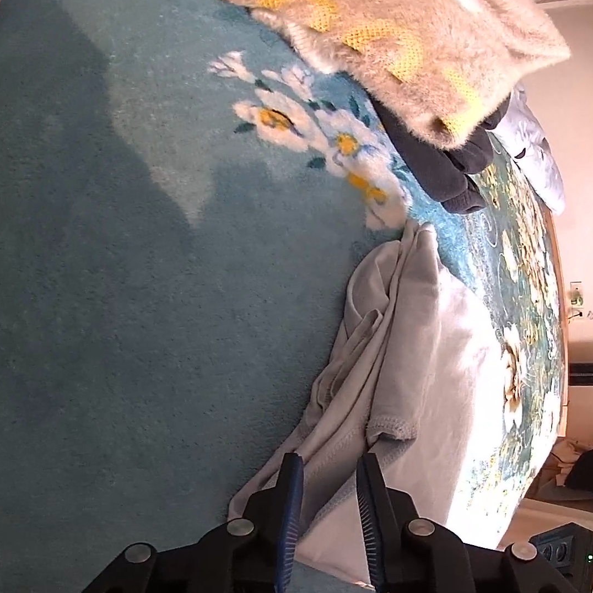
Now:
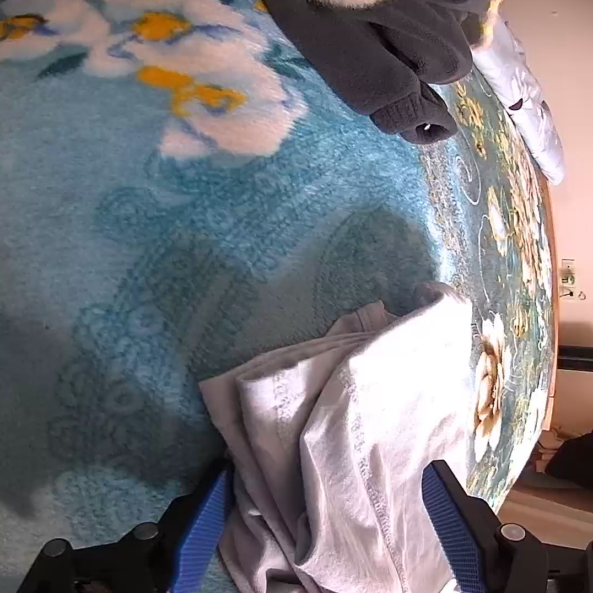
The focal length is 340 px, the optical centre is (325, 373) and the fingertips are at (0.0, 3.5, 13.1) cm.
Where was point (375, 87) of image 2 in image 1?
[446, 188]
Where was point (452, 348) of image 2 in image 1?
[485, 336]
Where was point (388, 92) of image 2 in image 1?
[453, 191]
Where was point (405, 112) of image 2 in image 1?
[461, 202]
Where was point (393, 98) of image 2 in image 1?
[455, 194]
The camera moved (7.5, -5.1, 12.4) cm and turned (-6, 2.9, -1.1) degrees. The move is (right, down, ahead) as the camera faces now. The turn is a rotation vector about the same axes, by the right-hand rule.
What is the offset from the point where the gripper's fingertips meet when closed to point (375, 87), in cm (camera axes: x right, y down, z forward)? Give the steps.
Match in image 1: (446, 188)
Lens distortion: too large to triangulate
Depth by eye ≈ 12.2 cm
Right of the camera ≈ 2.5 cm
Down from the camera ≈ -14.2 cm
Offset = (right, down, depth) - fingertips = (2.5, -14.2, 12.2) - (0.0, 3.5, 13.1) = (2.5, -17.7, -0.9) cm
Is that point where the fingertips would close? no
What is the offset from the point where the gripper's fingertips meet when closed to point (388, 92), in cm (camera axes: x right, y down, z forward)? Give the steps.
Match in image 1: (453, 191)
Lens distortion: too large to triangulate
Depth by eye ≈ 12.2 cm
Right of the camera ≈ 3.1 cm
Down from the camera ≈ -13.8 cm
Offset = (right, down, depth) - fingertips = (3.1, -13.8, 12.2) - (0.0, 3.5, 13.1) = (3.1, -17.3, -0.9) cm
Is that point where the fingertips would close? no
